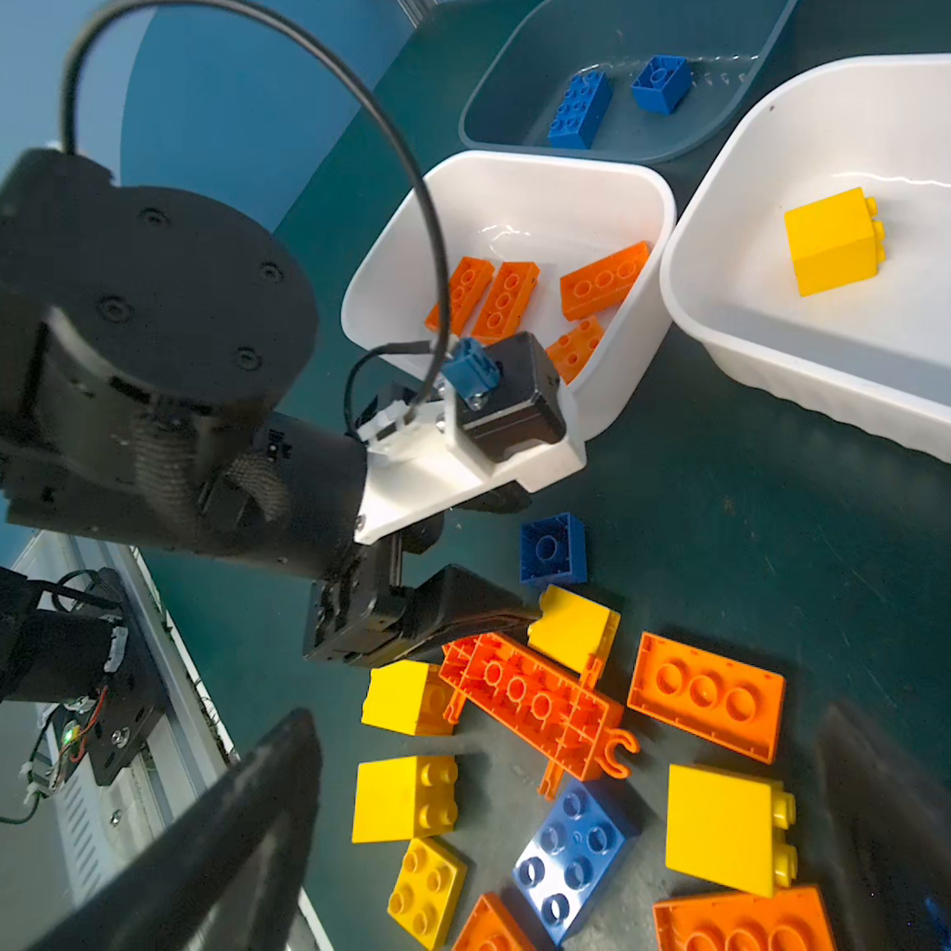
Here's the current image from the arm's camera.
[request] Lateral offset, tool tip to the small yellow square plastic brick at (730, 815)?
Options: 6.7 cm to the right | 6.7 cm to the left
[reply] 6.7 cm to the right
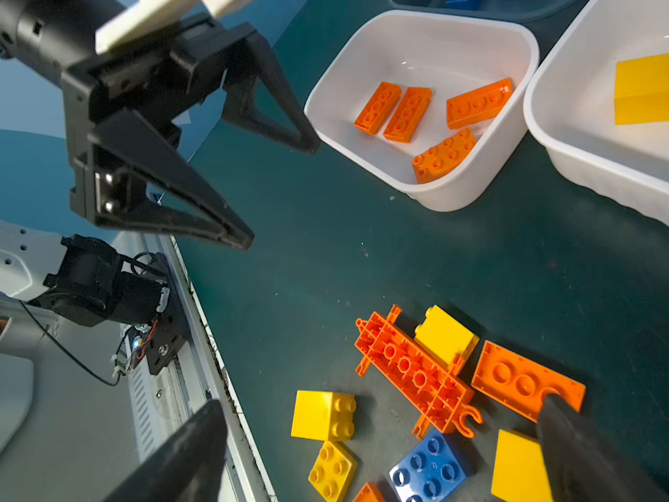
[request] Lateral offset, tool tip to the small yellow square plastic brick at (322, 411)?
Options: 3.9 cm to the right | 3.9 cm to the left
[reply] 3.9 cm to the left
